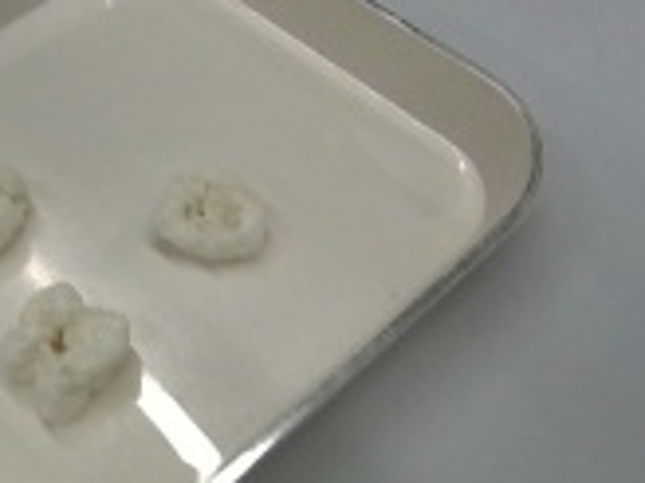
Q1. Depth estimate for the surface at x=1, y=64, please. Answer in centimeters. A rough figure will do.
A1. 22 centimeters

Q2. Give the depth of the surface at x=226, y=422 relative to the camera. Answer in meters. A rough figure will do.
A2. 0.16 meters

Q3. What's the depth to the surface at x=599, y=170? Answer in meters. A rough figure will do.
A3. 0.21 meters

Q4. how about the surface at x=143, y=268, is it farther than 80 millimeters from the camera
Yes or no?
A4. yes

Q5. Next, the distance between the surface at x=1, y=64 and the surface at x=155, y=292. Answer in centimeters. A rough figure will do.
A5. 9 centimeters

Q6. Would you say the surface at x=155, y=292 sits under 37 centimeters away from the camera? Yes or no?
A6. yes

